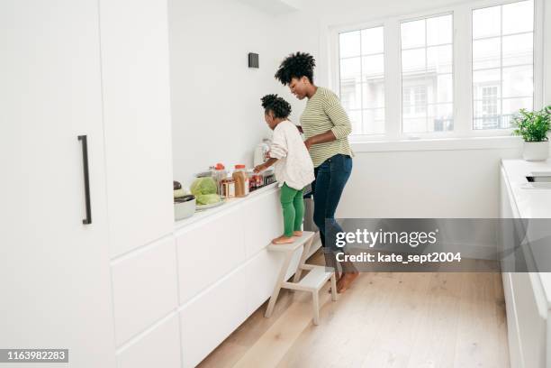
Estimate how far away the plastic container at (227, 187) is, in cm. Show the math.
Edges: (226, 176), (228, 198)
Physical size ≈ 12.5 cm
Apparent size = √((228 − 226)² + (198 − 176)²) = 22 px
Focal length ≈ 430 px
Distance from the camera = focal length × physical size ÷ apparent size = 430 × 12.5 ÷ 22 = 244.3 cm
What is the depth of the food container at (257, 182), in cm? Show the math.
Edges: (252, 170), (252, 191)
Physical size ≈ 12.9 cm
Apparent size = 191 − 170 = 21 px
Distance from the camera = focal length × physical size ÷ apparent size = 430 × 12.9 ÷ 21 = 264.1 cm
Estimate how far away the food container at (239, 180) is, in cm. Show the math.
Edges: (238, 164), (242, 197)
Physical size ≈ 19.0 cm
Apparent size = √((242 − 238)² + (197 − 164)²) = 33 px
Distance from the camera = focal length × physical size ÷ apparent size = 430 × 19.0 ÷ 33 = 247.6 cm
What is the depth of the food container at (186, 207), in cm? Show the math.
Edges: (184, 195), (184, 219)
Physical size ≈ 10.7 cm
Apparent size = 219 − 195 = 24 px
Distance from the camera = focal length × physical size ÷ apparent size = 430 × 10.7 ÷ 24 = 191.7 cm
